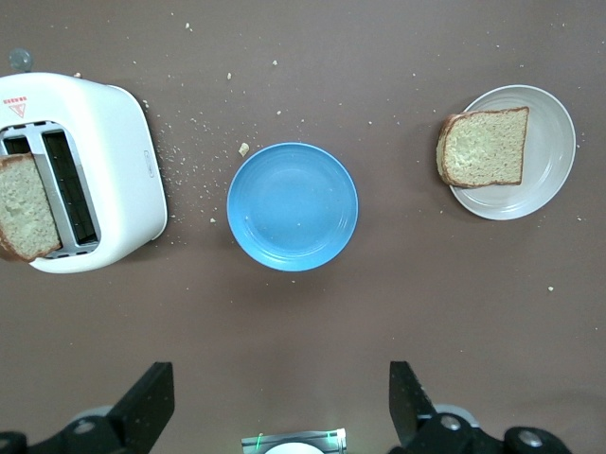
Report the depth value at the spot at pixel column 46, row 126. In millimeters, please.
389 millimeters.

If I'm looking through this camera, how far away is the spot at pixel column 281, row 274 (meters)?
0.608 meters.

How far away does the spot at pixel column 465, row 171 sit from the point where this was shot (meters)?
0.529 meters.

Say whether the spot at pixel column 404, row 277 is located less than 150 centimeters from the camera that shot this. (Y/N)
Y.

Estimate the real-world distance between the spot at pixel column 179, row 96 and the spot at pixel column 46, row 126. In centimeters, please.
19.1 centimeters.

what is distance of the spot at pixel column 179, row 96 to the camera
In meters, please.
0.534 meters.

